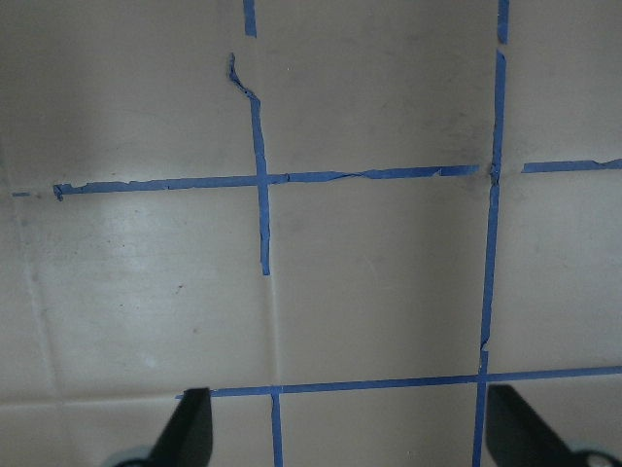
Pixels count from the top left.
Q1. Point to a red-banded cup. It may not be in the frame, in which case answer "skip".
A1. skip

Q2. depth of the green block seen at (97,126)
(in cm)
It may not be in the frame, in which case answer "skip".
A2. skip

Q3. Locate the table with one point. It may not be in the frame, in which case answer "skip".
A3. (350,428)

